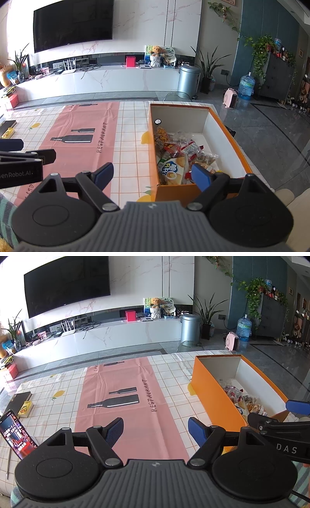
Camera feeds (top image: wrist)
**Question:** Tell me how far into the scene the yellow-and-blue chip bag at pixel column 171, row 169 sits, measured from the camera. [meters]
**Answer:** 0.312 m

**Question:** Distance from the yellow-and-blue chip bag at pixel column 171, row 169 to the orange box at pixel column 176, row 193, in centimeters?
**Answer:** 7.3 cm

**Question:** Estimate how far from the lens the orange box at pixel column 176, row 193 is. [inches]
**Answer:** 9.6 in

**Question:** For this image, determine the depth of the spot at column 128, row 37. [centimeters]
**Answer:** 162.9 cm

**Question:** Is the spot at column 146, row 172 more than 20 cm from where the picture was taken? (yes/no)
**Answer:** Yes

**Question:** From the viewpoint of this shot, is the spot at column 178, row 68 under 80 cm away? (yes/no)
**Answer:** No

